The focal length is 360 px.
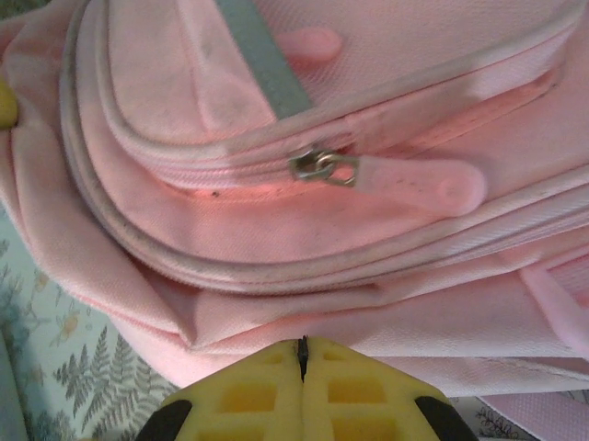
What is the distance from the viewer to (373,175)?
101 mm

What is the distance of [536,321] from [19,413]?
1.072 ft

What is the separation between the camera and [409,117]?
9.8 cm

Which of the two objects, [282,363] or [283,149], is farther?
[283,149]

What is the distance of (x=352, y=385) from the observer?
0.234 ft

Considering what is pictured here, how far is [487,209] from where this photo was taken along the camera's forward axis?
9.8cm

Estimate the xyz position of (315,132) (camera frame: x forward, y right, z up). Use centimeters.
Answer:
(9.7, 0.5, 2.4)

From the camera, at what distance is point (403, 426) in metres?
0.06

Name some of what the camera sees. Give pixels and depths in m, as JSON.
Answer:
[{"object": "zip slider", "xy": [322, 167], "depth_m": 0.102}]

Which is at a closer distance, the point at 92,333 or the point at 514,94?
the point at 514,94

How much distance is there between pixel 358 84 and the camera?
0.10 meters

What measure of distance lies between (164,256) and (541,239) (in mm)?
112

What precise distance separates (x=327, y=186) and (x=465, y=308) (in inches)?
2.23

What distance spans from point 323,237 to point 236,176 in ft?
0.10

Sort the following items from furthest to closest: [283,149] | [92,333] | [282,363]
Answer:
[92,333]
[283,149]
[282,363]

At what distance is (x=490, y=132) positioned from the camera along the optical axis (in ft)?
0.34

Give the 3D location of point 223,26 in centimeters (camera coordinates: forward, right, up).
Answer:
(10.8, -2.2, 5.9)

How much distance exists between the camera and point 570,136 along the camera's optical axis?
0.10 m
